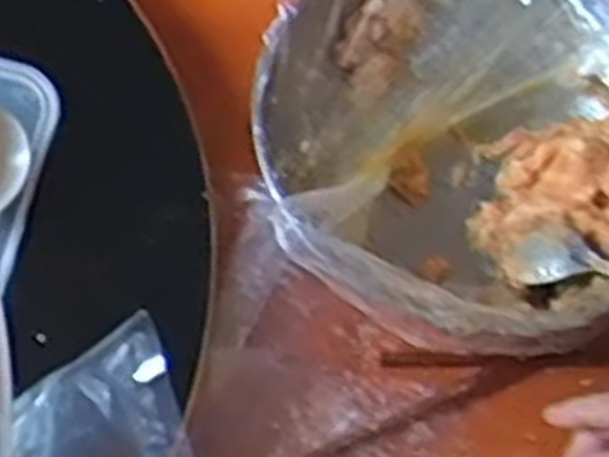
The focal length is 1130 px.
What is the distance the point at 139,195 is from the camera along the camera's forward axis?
675mm

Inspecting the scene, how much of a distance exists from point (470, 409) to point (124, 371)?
198 mm

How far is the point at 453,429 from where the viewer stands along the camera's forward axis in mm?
640

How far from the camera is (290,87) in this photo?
2.161ft

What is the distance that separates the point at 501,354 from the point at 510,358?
22 mm

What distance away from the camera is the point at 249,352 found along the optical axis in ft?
2.064

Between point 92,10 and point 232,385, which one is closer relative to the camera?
point 232,385

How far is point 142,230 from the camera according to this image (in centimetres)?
66.9

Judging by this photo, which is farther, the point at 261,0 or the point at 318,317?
the point at 261,0

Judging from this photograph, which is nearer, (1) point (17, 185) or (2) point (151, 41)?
(1) point (17, 185)

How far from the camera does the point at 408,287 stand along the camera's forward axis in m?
0.610

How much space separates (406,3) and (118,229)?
0.228 metres

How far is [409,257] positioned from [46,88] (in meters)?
0.236

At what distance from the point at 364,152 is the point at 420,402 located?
14.7cm

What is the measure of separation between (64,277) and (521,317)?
271 millimetres

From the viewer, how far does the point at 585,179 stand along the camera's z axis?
67.0 centimetres

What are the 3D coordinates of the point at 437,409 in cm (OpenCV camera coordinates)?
(7.4, 10.1, 64.3)

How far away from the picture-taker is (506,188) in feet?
2.317

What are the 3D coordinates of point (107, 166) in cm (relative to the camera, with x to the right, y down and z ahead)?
(-12.1, -3.8, 68.6)

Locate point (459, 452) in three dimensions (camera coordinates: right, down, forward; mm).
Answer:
(85, 124, 635)

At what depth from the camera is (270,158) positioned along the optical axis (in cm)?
64.4
